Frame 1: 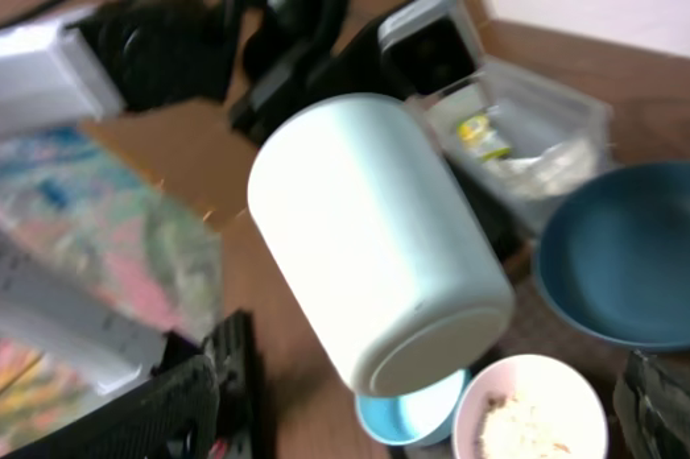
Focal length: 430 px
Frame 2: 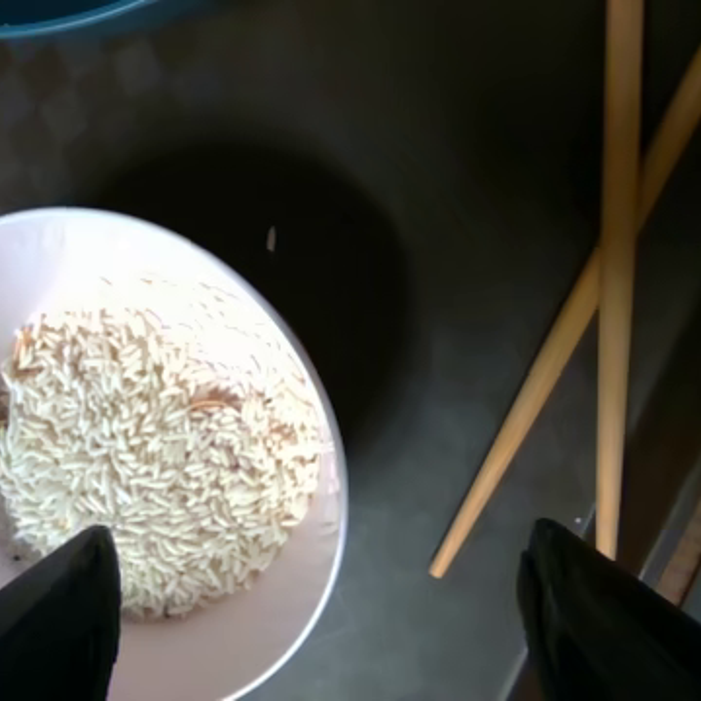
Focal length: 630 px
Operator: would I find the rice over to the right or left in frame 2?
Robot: Left
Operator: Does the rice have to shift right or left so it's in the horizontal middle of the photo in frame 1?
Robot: Left
